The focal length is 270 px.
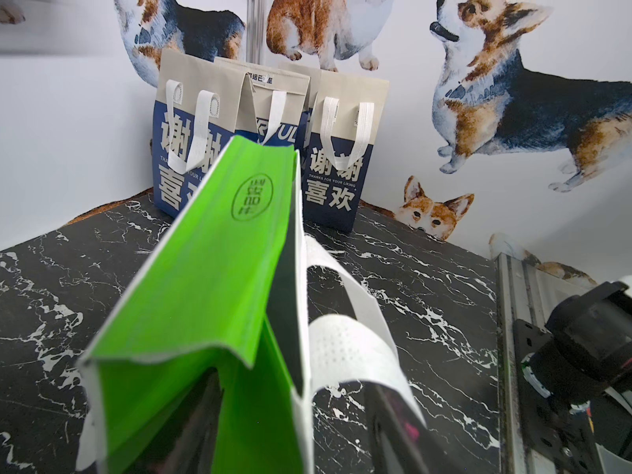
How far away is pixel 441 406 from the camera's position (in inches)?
13.57

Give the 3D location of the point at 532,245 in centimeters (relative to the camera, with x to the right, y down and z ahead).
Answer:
(46.6, 1.6, 61.4)

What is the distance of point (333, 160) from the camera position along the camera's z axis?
49.6 centimetres

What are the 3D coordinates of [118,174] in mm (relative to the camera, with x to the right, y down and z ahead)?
(-407, -120, 509)

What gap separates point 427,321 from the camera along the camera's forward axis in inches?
17.58

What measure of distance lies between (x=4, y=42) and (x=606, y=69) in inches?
35.09

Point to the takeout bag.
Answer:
(211, 246)

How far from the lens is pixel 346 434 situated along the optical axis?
294mm

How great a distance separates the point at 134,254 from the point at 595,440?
0.659 m

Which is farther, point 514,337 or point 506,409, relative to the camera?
point 514,337

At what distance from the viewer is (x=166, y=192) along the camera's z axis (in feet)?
1.508

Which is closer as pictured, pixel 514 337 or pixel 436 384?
pixel 436 384

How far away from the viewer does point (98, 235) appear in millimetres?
428

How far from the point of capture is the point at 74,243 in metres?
0.403

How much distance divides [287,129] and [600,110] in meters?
0.530

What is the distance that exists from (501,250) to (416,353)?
40.0 centimetres

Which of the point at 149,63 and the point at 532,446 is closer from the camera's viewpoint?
the point at 532,446

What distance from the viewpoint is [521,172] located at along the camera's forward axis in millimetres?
568
